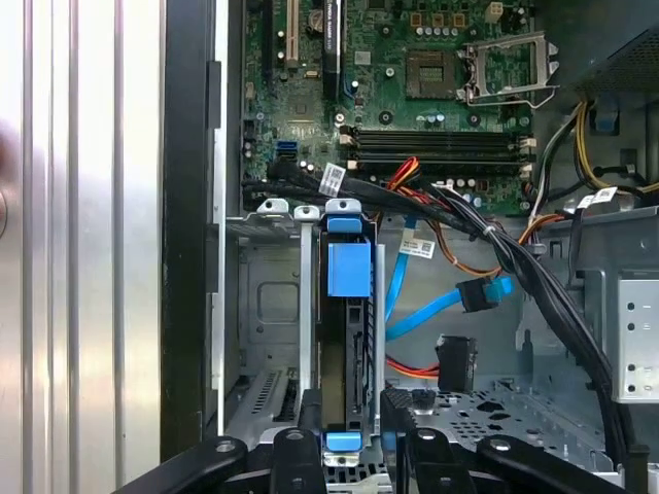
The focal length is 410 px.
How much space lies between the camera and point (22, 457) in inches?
13.88

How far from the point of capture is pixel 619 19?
255 millimetres

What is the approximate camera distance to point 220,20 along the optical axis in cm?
19.1

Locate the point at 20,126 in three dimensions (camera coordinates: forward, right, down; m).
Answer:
(0.356, -0.271, -0.111)

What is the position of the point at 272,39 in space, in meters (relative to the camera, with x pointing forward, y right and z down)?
(0.336, -0.045, -0.175)

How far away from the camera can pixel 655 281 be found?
19.8 cm

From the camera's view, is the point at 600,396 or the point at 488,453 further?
the point at 600,396

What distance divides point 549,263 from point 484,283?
16.9 centimetres

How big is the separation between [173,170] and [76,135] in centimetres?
24.1

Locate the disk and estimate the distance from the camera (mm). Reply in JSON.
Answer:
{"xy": [346, 279], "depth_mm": 200}

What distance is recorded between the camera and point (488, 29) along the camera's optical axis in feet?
1.135

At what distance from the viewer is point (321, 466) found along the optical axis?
0.095 meters

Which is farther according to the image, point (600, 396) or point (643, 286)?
point (600, 396)

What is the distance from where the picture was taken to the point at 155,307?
0.357m

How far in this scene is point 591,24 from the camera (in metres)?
0.281

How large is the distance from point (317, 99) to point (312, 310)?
21.0 cm

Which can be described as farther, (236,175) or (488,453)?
(236,175)

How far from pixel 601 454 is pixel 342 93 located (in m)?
0.303
